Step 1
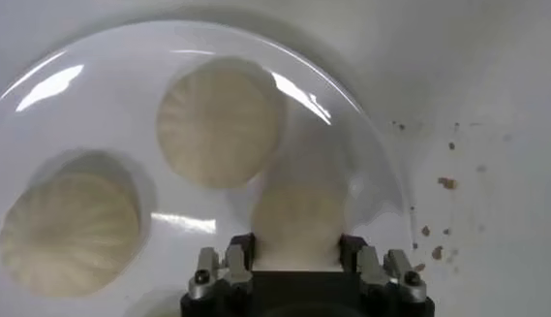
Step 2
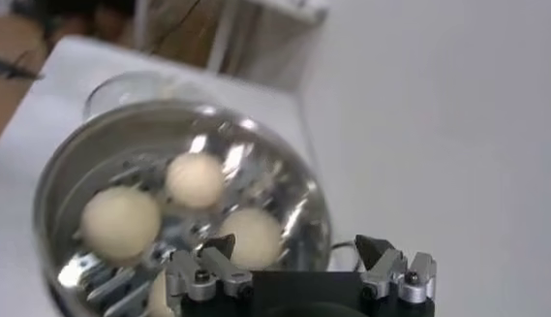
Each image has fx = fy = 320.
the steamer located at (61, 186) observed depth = 324 mm.
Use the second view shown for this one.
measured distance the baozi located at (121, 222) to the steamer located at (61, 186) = 72 mm.
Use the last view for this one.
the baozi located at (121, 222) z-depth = 319 mm.
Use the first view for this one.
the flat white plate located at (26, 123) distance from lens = 218 mm.
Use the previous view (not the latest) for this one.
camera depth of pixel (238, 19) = 243 mm.
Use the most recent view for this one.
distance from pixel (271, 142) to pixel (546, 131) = 312 mm.
